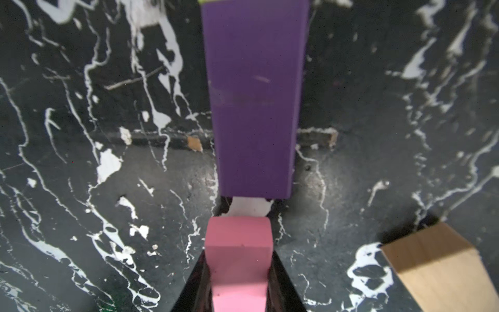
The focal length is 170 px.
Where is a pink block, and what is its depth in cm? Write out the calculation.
Location: (238, 242)
Edge pixels: (207, 264), (270, 264)
Size in the image = 270 − 207 = 63 px
True size ≈ 2.7 cm
Distance from the camera = focal length × true size ÷ size in the image = 170 × 2.7 ÷ 63 = 7.3 cm
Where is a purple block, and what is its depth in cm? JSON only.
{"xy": [253, 31], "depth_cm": 4.9}
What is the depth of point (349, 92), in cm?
6.4
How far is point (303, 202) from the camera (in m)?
0.085
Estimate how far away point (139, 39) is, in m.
0.066
